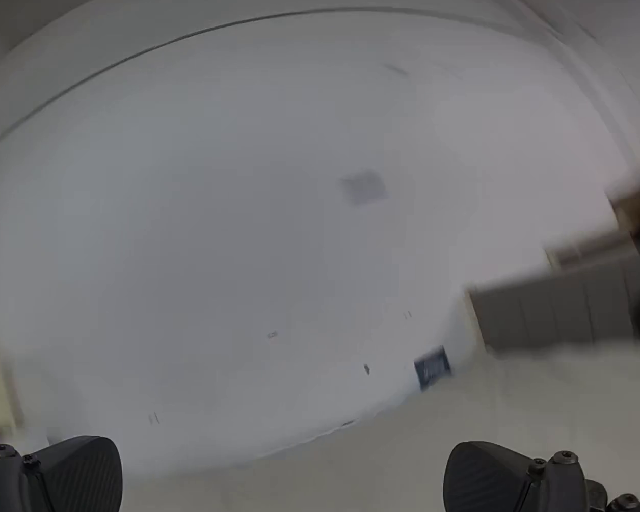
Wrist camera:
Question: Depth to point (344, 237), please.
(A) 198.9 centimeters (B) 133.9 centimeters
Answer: B

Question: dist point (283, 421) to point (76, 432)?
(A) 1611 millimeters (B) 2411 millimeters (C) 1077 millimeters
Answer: C

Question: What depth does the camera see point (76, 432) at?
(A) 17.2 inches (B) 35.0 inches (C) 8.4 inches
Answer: B

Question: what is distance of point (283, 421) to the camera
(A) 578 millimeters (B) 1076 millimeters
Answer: B

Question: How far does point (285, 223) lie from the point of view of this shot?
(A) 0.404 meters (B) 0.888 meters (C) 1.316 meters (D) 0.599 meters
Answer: C

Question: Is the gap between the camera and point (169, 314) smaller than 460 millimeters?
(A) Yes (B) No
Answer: B

